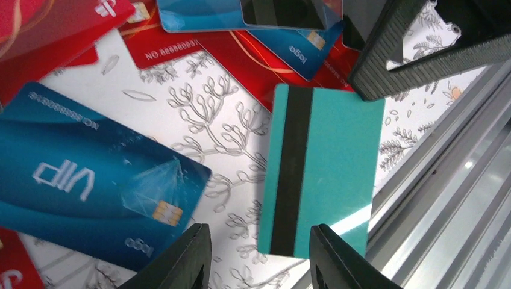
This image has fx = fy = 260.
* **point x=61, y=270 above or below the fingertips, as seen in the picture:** below
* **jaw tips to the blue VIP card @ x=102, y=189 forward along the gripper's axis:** 1.8 cm
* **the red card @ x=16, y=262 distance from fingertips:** 9.3 cm
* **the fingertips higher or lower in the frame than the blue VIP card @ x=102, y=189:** lower
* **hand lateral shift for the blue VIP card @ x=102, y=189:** left by 6.7 cm
